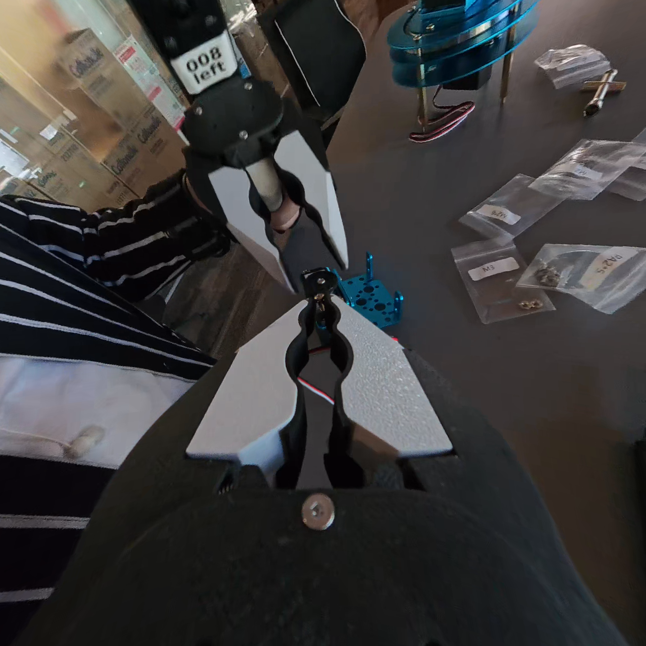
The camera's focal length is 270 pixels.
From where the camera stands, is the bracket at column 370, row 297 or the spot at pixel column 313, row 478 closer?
the spot at pixel column 313, row 478
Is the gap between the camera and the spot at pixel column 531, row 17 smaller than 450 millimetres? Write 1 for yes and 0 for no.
1
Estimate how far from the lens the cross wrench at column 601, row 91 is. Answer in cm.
21.1 centimetres
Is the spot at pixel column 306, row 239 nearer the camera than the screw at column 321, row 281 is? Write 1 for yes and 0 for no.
0
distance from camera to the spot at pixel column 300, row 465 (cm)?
17.7 centimetres
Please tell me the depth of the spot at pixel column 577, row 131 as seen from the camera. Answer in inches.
8.4 inches
